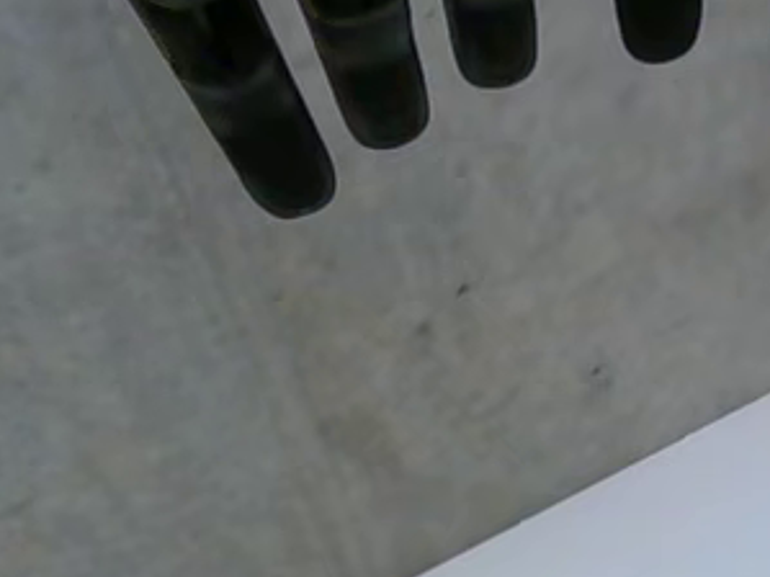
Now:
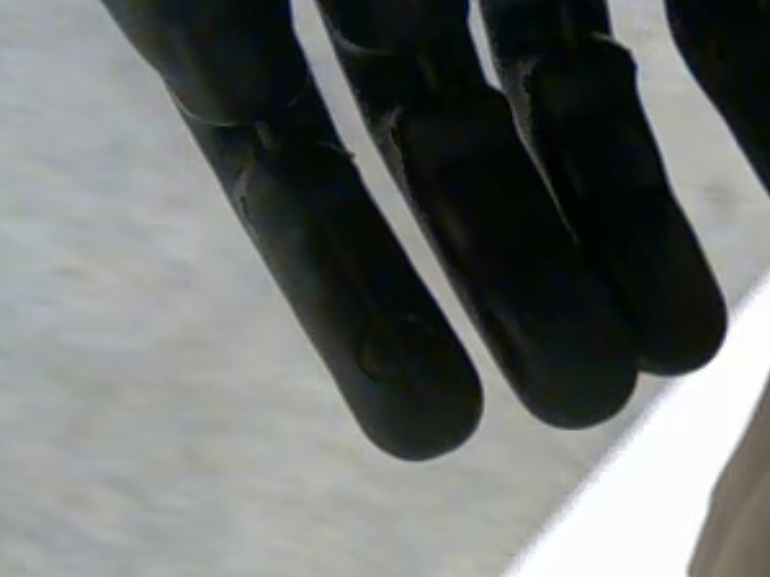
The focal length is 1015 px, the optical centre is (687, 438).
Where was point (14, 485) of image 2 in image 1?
out of view
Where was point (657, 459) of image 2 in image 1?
out of view
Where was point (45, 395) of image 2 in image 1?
out of view
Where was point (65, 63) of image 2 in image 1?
out of view
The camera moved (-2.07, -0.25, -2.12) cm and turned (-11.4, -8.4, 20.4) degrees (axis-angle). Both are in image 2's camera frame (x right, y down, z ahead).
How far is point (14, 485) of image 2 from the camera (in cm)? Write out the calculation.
Match in image 1: out of view, so can't triangulate
Estimated depth ≈ 55.8 cm
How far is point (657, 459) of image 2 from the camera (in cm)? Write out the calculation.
Match in image 1: out of view, so can't triangulate
Estimated depth ≈ 67.4 cm
